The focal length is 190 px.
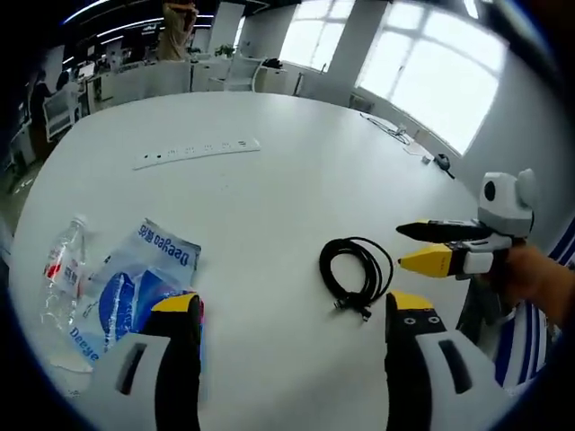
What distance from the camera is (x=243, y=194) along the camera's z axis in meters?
0.305

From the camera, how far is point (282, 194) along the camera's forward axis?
1.094 feet

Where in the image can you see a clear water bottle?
(61, 272)

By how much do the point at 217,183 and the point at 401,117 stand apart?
2395mm

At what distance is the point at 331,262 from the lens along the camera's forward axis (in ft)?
0.861

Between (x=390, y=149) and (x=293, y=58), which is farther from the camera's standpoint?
(x=293, y=58)

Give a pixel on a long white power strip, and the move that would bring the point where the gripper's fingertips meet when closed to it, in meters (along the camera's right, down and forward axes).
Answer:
(198,153), offset (-0.198, -0.179, 0.226)

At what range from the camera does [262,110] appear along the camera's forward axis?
0.626m

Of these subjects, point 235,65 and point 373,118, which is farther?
point 235,65

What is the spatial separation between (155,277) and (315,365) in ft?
0.625

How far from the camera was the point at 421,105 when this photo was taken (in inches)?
62.09

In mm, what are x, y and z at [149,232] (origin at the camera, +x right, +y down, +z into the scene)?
(-183, 24, 190)

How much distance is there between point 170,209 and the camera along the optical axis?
0.790 ft

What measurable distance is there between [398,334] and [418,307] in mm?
26

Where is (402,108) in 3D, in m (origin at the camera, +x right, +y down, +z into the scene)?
(1.365, -1.320, 1.805)

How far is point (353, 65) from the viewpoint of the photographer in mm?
2046

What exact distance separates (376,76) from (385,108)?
0.520 metres

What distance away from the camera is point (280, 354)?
0.160 m

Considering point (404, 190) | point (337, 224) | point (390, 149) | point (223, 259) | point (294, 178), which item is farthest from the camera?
point (390, 149)
